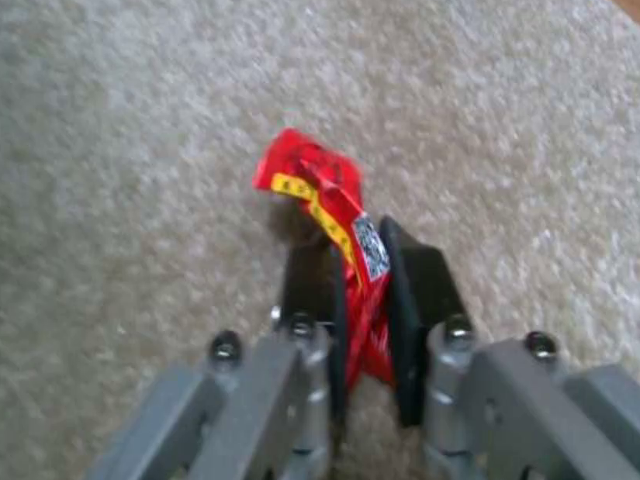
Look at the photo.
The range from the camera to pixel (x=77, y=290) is 11 cm.
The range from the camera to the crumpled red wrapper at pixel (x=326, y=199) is 11 cm.
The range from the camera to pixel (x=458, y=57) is 19 cm.
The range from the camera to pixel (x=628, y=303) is 14 cm.
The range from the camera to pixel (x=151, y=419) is 7 cm.
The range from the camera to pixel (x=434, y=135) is 16 cm.
